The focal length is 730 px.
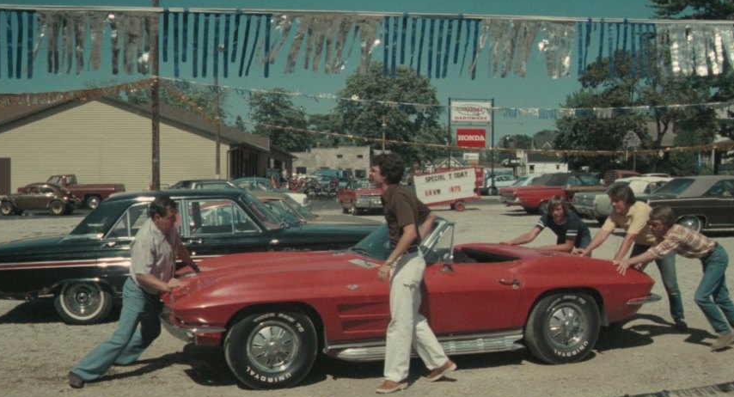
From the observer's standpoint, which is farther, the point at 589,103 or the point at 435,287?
the point at 589,103

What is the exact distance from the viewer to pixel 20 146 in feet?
132

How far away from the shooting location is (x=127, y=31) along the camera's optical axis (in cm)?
780

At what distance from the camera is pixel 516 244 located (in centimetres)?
762

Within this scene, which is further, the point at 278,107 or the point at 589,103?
the point at 278,107

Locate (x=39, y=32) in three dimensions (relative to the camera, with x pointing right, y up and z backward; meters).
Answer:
(-3.44, 1.75, -7.67)

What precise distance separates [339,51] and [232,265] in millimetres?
2858

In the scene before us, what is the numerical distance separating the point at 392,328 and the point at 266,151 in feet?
149

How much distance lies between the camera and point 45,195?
99.1 feet

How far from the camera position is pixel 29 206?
99.4 feet

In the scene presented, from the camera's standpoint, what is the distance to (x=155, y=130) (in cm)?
2104

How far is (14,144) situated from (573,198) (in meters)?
31.3

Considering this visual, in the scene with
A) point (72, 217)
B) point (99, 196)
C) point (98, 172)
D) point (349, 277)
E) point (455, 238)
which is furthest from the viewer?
point (98, 172)

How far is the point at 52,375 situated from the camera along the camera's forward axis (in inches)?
236

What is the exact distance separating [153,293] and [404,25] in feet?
13.2

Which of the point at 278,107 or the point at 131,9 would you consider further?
the point at 278,107

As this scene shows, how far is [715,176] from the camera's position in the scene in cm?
1764

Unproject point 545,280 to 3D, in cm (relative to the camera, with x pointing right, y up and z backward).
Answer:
(148, -68, -603)

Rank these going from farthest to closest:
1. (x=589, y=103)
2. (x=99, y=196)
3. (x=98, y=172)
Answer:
(x=589, y=103)
(x=98, y=172)
(x=99, y=196)

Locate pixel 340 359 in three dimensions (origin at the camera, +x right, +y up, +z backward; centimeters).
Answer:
(-21, -131, -589)

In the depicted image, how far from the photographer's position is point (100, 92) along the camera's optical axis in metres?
13.5

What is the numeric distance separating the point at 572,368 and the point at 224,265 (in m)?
3.13

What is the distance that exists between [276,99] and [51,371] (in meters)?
63.7
